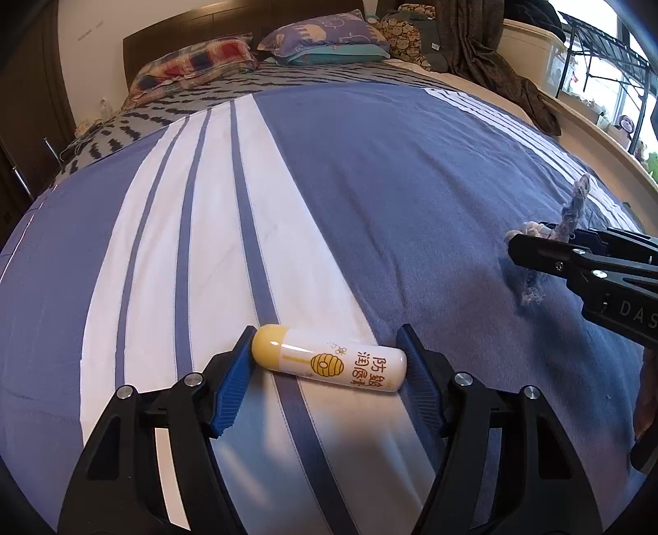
When you look at this photo, can you tell me which of the two, the spot at <420, 259> or the spot at <312, 155>, is positioned farther away from the camera that took it?
The spot at <312, 155> is more distant.

Not the pixel distance, the real one: how far is the spot at <312, 155> from the spot at <420, 259>? (in centimetres)
Close to 16.1 cm.

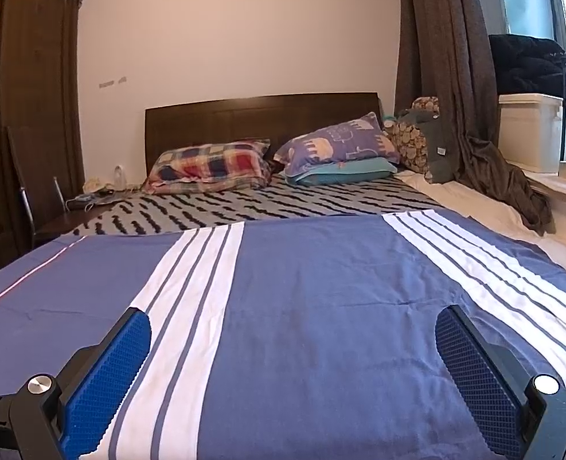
When you look at this photo, can you tell me which of the two, the spot at <105, 253> or the spot at <356, 86>, is positioned farther away from the camera that took it?
The spot at <356, 86> is more distant.

Not the pixel distance, the real one: how far is the spot at <285, 0> from the spot at <190, 332>? (in centimetres)
Close to 213.2 cm.

